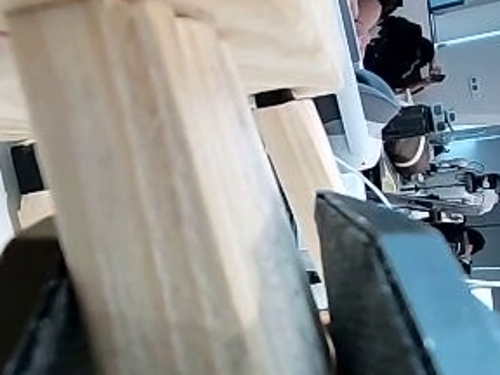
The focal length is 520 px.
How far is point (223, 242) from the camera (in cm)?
6.4
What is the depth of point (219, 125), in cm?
6.9
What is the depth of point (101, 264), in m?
0.07
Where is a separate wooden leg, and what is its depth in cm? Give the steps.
Position in the image: (171, 212)
Opposite edges: (85, 314), (295, 256)
Size in the image = sqrt((295 - 85)^2 + (314 - 256)^2) = 218 px
True size: about 2.9 cm
Depth = focal length * true size / size in the image = 520 * 2.9 / 218 = 6.9 cm
